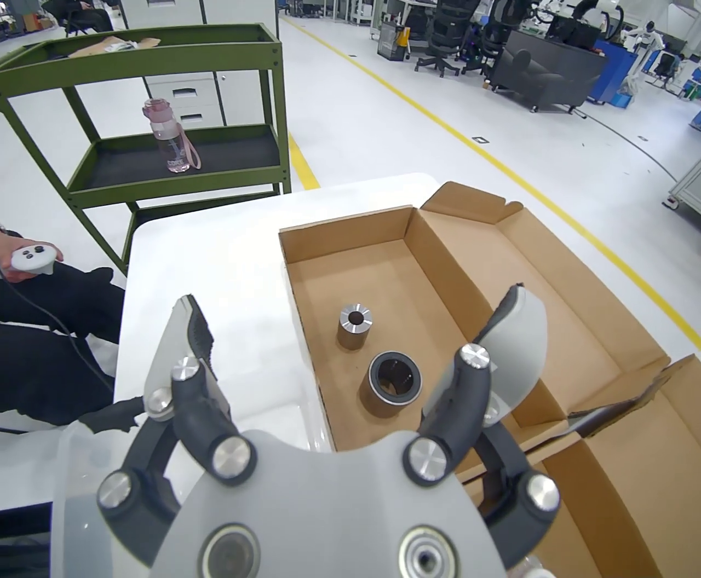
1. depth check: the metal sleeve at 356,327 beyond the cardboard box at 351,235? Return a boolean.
false
